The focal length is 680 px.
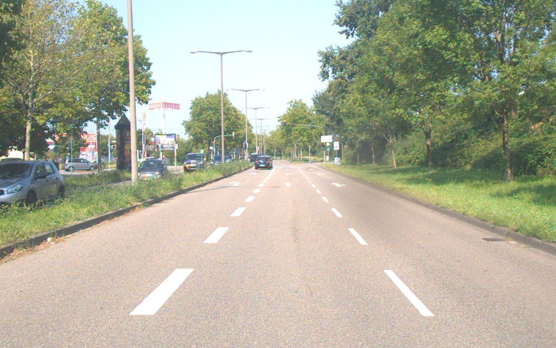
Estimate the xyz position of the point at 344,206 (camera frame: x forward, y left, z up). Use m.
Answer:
(22.45, -2.20, -1.04)

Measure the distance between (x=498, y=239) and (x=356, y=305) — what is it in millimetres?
7256

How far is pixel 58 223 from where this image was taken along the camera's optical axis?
559 inches

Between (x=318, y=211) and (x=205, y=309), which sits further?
(x=318, y=211)

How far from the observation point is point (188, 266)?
10.1 m

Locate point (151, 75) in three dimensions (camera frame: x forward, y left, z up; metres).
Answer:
(53.28, 9.87, 7.35)

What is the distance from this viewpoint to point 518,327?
6.48m

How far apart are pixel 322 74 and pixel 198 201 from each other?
56.3 metres

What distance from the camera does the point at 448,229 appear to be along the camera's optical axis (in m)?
15.7

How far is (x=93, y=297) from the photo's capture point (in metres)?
7.77

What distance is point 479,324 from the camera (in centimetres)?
663

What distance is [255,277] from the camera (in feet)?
30.3

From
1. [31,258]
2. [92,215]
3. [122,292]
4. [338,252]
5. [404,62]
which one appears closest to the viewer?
[122,292]

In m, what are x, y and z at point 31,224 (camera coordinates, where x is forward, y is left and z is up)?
(12.77, 4.59, -0.89)

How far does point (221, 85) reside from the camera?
5823 cm

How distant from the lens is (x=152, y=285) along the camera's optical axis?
856cm

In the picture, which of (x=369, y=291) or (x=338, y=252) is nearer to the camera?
(x=369, y=291)

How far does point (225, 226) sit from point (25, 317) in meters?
9.62

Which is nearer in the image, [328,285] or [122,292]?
[122,292]

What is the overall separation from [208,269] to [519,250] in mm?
5773

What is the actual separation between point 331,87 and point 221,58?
74.3ft

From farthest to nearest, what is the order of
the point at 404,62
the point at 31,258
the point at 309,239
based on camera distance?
the point at 404,62
the point at 309,239
the point at 31,258

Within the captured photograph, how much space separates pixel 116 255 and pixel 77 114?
134 feet
